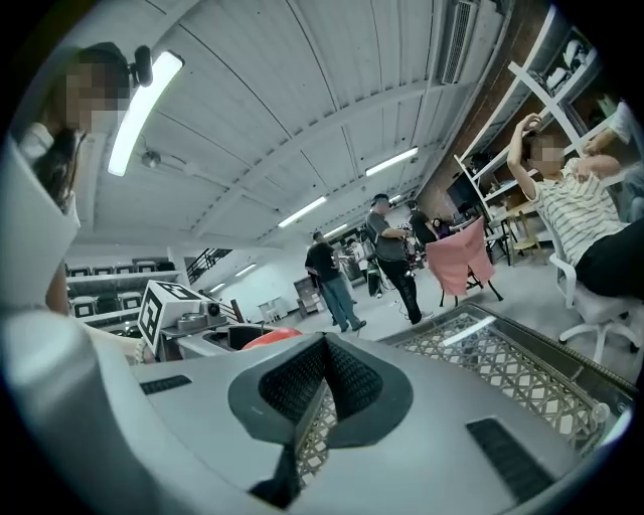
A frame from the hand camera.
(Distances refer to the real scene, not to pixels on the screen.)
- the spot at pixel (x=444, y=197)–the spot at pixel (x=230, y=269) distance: 7.62 metres.
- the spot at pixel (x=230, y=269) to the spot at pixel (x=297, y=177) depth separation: 2.14 metres.
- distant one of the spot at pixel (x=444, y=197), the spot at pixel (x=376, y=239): The spot at pixel (x=444, y=197).
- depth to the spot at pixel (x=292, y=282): 4.93 metres.
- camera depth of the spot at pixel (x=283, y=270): 4.97 metres.
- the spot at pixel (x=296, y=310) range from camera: 4.92 metres.
